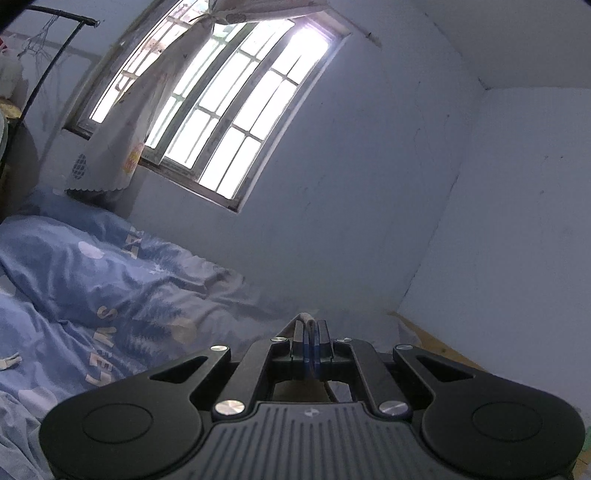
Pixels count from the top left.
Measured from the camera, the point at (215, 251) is 3.8 ft away.
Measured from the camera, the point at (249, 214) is 3.9 ft away.
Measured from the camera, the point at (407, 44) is 4.3 ft away.
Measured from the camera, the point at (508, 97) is 4.6 ft away.
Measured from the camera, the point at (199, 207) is 3.6 ft away.
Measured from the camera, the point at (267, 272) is 4.2 ft away.
